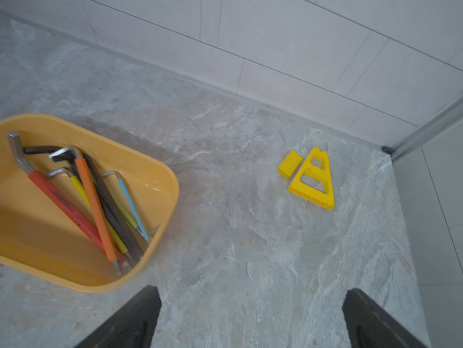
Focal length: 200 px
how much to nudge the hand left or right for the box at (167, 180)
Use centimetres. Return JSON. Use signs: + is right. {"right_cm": -13.6}
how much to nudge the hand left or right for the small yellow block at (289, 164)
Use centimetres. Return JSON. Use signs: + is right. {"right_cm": 7.6}
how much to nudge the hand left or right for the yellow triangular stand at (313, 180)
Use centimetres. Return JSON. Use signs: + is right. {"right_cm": 13.3}
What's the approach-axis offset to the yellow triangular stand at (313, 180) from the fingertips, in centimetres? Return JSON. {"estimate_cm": 32.6}
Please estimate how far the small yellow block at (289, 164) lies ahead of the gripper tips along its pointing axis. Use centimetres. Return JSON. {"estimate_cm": 32.7}
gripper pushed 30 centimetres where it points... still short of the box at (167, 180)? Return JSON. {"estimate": false}
